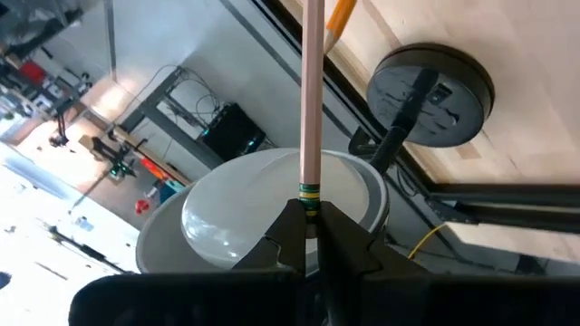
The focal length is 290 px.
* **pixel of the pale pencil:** (312, 91)
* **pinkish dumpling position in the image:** no pinkish dumpling in view
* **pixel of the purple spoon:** purple spoon not visible
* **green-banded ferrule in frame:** yes
